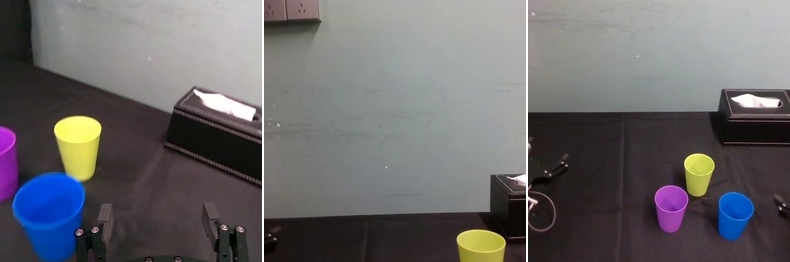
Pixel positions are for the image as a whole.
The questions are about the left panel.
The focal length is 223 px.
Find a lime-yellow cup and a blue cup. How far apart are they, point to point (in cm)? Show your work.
Lime-yellow cup: pixel (78, 145), depth ≈ 29.0 cm
Blue cup: pixel (48, 214), depth ≈ 25.6 cm
Gap in the image plane ≈ 8.3 cm
Depth gap = 29.0 − 25.6 = 3.4 cm
Total distance = √(gap in the image plane² + depth gap²) = √(8.3² + 3.4²) = 9.0 cm
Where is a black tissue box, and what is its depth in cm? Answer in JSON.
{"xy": [243, 139], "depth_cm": 35.9}
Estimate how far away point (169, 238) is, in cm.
28.5
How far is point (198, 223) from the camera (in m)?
0.31
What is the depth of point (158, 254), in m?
0.27
